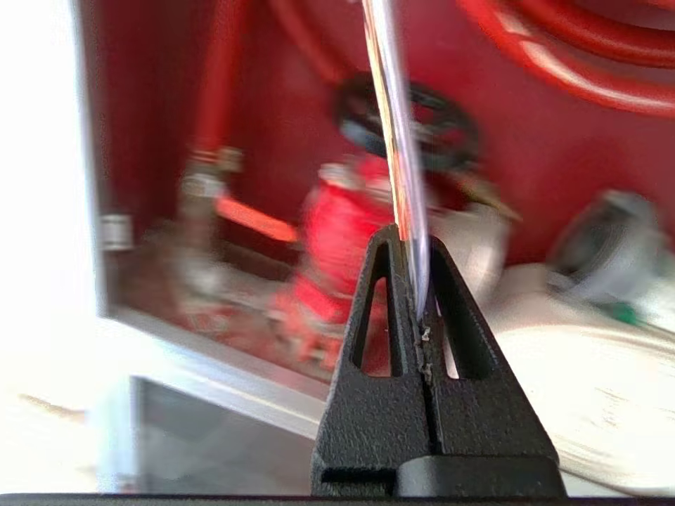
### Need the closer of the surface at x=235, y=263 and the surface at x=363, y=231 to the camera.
the surface at x=363, y=231

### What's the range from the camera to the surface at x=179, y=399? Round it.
~51cm

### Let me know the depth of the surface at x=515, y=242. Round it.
~47cm

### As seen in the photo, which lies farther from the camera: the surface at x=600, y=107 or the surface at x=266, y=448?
the surface at x=266, y=448

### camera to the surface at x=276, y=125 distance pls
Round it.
~46cm

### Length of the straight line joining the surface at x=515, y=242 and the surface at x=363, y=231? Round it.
~20cm

